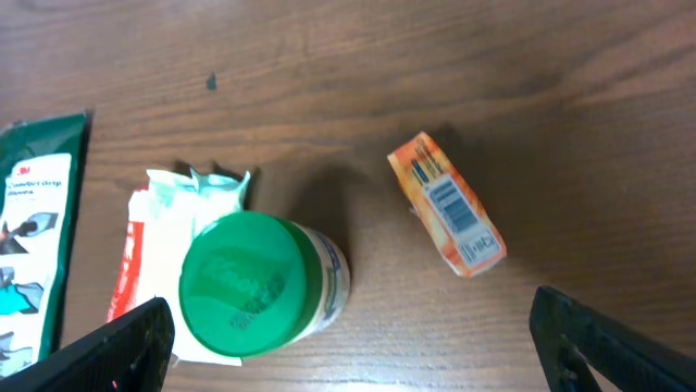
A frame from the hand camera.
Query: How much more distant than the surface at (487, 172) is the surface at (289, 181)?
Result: About 0.034m
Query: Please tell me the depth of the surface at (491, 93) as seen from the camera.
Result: About 0.234m
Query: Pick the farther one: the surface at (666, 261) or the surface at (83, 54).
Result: The surface at (83, 54)
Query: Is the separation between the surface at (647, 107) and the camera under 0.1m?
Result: No
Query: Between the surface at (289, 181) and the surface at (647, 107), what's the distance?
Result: About 0.230m
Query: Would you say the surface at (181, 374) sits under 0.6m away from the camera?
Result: Yes
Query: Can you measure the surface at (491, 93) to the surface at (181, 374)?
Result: About 0.288m
